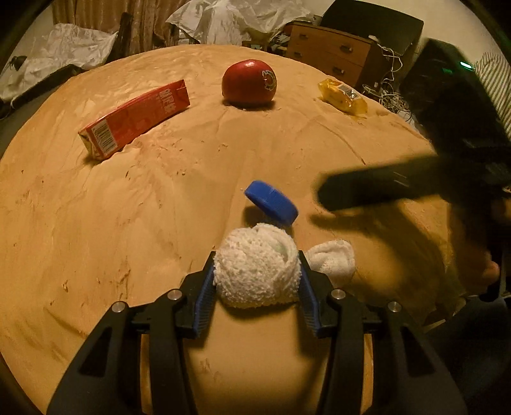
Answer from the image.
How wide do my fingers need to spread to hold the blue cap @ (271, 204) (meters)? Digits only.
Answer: 0.016
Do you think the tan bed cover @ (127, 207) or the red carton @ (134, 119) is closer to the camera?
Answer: tan bed cover
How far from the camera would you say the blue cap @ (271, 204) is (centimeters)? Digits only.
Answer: 11.3
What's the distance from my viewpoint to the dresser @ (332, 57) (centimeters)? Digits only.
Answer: 100.5
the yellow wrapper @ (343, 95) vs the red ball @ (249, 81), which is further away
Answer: yellow wrapper
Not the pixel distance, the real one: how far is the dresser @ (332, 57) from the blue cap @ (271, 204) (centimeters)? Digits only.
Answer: 150.8
